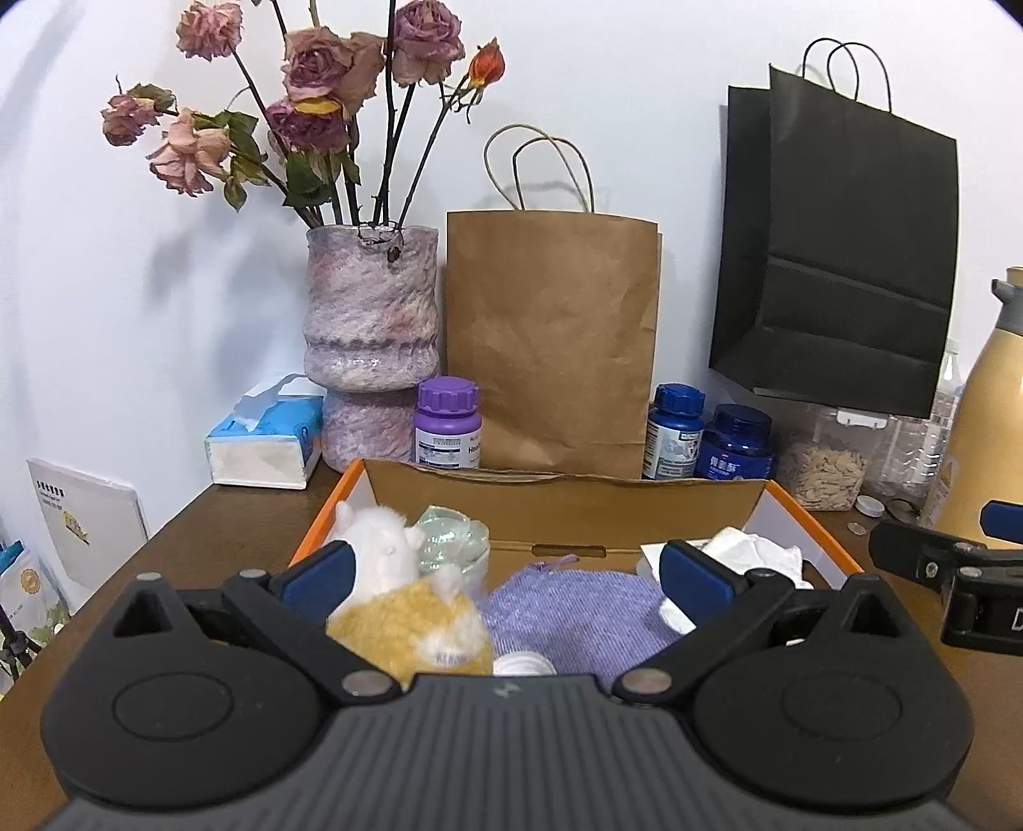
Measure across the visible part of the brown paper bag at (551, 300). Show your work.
True span: about 20.4 cm
Endpoints: (444, 293), (656, 308)
Span in the image = sqrt((656 - 444)^2 + (308 - 293)^2) = 213 px
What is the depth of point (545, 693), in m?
0.06
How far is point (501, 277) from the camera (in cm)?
42.5
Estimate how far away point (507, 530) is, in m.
0.35
